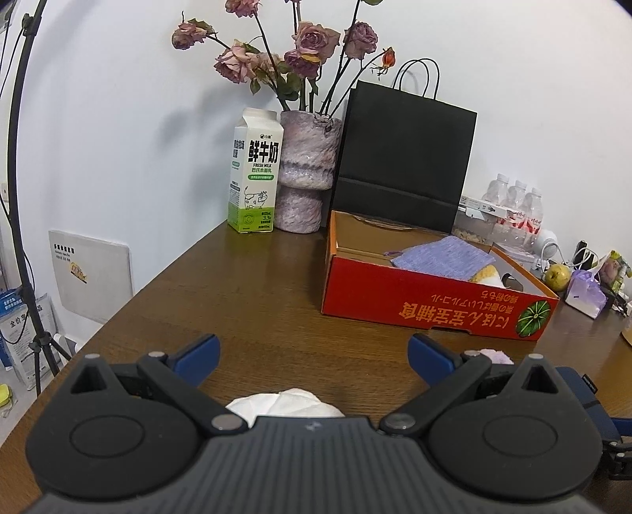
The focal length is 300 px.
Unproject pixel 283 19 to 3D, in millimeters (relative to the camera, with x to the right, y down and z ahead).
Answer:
(-74, -578, 520)

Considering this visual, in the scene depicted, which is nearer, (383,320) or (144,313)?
(144,313)

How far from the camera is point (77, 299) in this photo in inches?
33.22

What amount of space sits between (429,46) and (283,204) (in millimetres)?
524

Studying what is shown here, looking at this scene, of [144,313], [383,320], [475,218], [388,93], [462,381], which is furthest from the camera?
[475,218]

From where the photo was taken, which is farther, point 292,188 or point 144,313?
point 292,188

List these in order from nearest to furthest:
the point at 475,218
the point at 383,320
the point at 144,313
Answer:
the point at 144,313
the point at 383,320
the point at 475,218

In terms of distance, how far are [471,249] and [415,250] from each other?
0.095m

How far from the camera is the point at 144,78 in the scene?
57.8 centimetres

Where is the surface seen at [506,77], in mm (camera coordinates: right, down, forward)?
(494, -478, 523)

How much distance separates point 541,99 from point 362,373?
2.756 feet

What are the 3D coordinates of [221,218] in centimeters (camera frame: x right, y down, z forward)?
(-23.4, -11.3, 71.6)

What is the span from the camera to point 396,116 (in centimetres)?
50.3

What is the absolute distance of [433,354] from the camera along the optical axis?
11.2 centimetres

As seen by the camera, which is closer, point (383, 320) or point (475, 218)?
point (383, 320)

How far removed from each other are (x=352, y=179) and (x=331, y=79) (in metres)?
0.260

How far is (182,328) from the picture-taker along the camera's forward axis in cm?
26.3

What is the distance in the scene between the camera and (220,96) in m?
0.602

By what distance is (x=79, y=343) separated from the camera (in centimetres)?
92.5

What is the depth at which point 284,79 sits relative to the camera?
0.486m

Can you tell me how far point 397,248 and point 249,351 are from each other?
36.1 centimetres

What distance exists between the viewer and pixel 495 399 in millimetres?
60

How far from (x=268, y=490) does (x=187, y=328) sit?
10.06 inches
